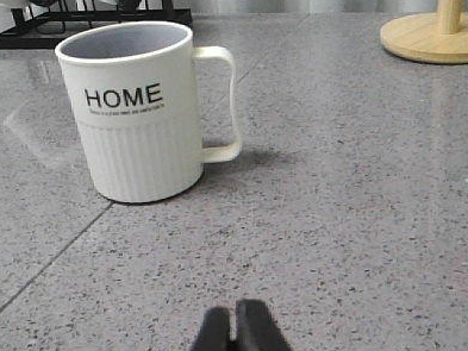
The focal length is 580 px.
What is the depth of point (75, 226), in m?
0.36
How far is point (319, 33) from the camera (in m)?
0.66
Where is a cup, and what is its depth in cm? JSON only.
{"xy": [128, 70], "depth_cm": 32.4}
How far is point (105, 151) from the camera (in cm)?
35.5
